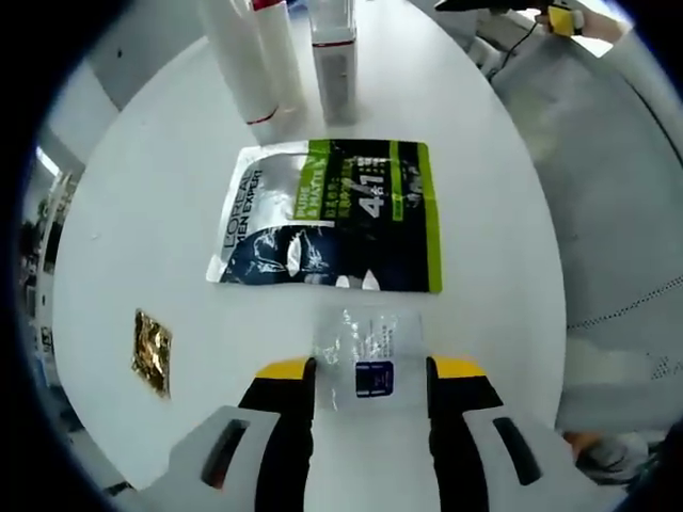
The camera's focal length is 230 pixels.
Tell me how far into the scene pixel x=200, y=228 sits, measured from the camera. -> Approx. 5.7 inches
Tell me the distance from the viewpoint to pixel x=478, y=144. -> Approx. 6.6 inches
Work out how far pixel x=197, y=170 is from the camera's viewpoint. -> Approx. 6.4 inches
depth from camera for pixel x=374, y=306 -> Approx. 5.2 inches
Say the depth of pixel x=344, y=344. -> Approx. 5.0 inches
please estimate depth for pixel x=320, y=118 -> Approx. 6.8 inches
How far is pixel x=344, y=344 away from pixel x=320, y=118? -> Approx. 7.4 inches
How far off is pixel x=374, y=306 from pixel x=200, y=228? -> Approx. 5.8 inches
